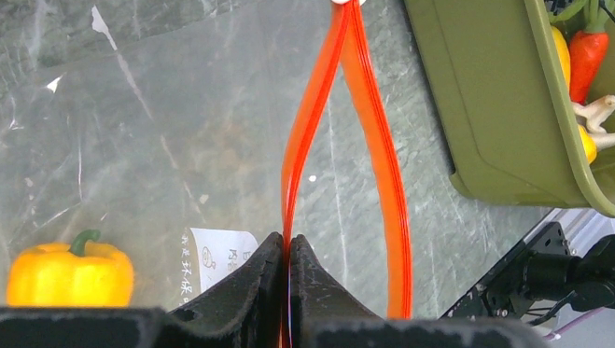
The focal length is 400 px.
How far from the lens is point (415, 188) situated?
0.475 metres

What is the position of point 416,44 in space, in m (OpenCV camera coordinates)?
(0.133, -0.158, 0.500)

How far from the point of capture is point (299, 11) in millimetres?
419

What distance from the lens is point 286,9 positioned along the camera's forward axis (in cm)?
41.1

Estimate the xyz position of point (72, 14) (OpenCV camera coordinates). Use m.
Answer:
(-0.183, -0.124, 0.313)

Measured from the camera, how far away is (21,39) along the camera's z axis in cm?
29.5

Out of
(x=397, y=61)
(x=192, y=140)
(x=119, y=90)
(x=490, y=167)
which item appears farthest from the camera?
(x=397, y=61)

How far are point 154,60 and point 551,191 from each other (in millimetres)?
389

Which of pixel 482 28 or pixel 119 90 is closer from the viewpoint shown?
pixel 119 90

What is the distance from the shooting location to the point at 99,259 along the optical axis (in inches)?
10.08

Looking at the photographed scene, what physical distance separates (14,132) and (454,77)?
1.342 feet

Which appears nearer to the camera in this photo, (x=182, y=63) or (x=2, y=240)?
(x=2, y=240)

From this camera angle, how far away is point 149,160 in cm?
33.0

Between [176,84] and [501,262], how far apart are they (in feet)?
1.531

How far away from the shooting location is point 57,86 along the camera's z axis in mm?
303

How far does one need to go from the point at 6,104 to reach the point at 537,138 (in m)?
0.442

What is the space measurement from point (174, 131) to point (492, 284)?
1.424ft

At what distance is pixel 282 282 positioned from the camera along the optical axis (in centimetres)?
11.6

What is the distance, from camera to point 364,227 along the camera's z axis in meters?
0.432

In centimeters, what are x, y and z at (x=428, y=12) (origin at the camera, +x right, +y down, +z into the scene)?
(13.1, -17.4, 44.3)

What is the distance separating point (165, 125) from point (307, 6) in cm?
19.8

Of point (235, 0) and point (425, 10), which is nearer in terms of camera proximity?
point (235, 0)

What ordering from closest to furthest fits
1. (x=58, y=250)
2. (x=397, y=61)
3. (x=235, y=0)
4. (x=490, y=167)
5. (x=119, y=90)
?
(x=58, y=250) < (x=119, y=90) < (x=235, y=0) < (x=490, y=167) < (x=397, y=61)
